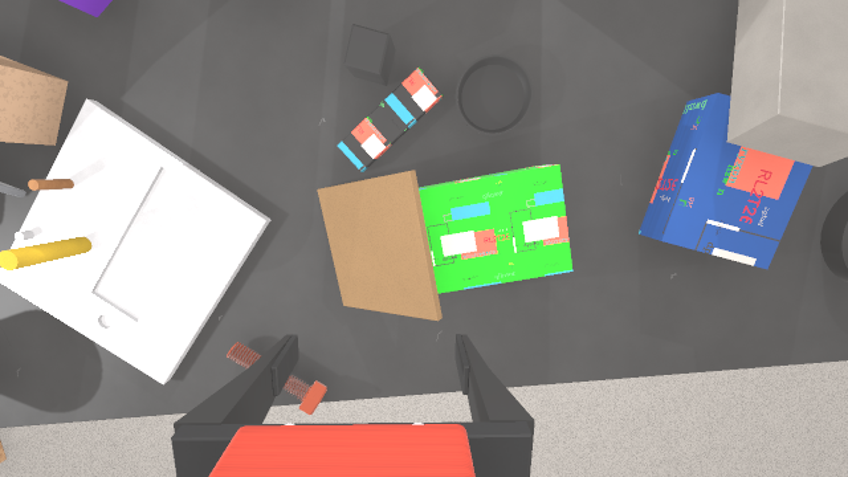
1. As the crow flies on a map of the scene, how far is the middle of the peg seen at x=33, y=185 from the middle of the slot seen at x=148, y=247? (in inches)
3.1 inches
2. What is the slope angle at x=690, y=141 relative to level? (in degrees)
90°
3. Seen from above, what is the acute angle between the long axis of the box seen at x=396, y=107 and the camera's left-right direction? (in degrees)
42°
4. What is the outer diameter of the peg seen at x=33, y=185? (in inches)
0.3 inches
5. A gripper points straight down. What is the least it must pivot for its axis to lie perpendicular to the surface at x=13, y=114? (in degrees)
90°
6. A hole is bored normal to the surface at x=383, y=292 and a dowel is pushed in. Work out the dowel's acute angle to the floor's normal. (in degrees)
40°
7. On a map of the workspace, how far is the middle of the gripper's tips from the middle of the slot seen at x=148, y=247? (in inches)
8.5 inches
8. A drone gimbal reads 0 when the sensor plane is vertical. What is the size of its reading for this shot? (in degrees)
80°
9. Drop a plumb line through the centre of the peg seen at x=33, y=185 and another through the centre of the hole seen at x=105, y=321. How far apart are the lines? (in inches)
4.7 inches
